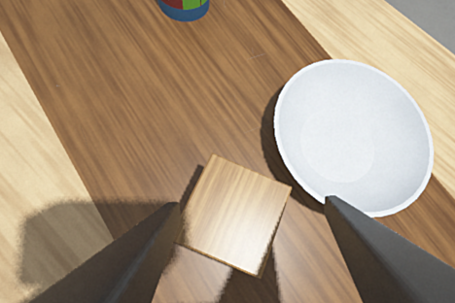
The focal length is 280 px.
- Side of the bowl located at <354, 136> with respect to the end effector: left or right?
- My answer: right.
- Side of pixel <24, 0> with respect to the end effector: left or right?
- My answer: left.
- Side of pixel <6, 229> with respect to the end effector: left or right?
- My answer: left.
- The block located at <233, 215>: how far in front of the fingers, along the direction the hand points?
- 0.030 m forward.
- So how far away from us is the bowl located at <354, 136> in this picture?
- 0.239 m or so.
- Lining up with the block located at <233, 215> — what's the left/right and up/down move for the gripper?
- Shift it 0.010 m to the left and 0.021 m down.
- How far in front of the end effector tip, along its axis, is pixel <24, 0>?
- 0.155 m along the approach axis.
